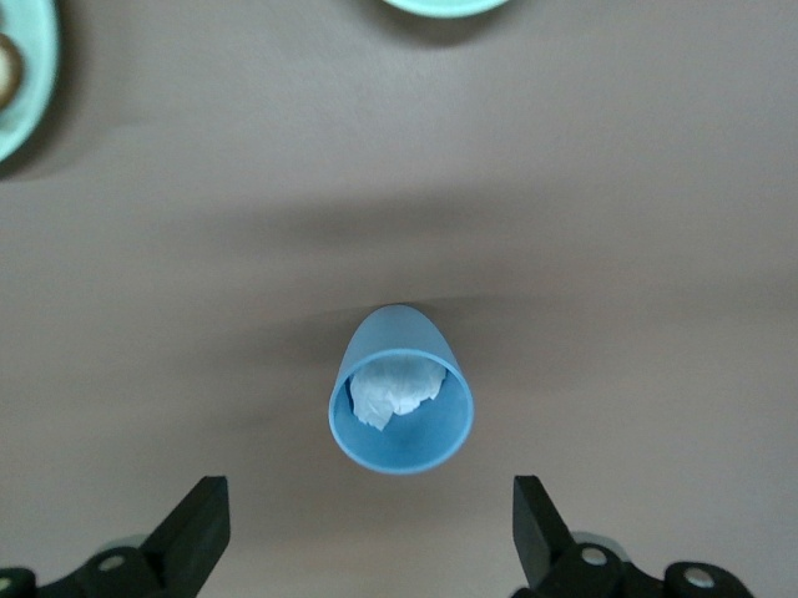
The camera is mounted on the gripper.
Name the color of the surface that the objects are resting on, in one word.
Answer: Grey
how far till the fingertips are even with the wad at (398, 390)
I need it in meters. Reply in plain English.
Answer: The forward offset of the wad at (398, 390) from the gripper's fingertips along the approach axis is 0.151 m.
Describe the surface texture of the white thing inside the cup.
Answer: It looks crumpled and wrinkled, with uneven edges.
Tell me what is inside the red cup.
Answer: The cup is blue, not red, and it has a crumpled white wad inside.
